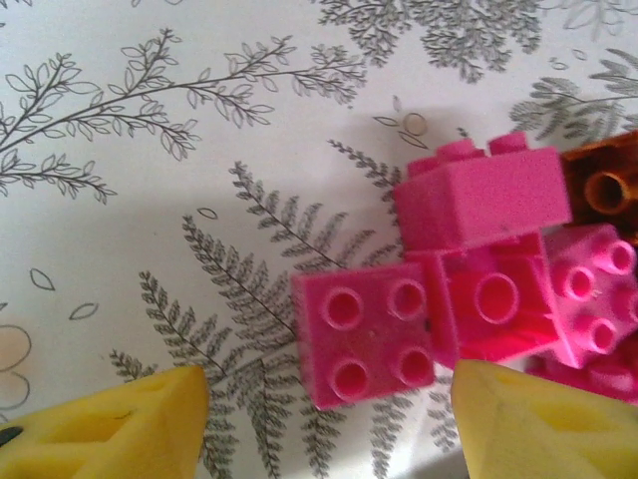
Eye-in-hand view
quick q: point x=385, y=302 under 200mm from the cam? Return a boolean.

true

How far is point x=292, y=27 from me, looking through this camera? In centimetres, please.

11.3cm or so.

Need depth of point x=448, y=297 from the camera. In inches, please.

About 3.7in from the camera.

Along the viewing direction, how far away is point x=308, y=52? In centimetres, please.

Close to 11.3cm.

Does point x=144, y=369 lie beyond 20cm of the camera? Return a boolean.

false

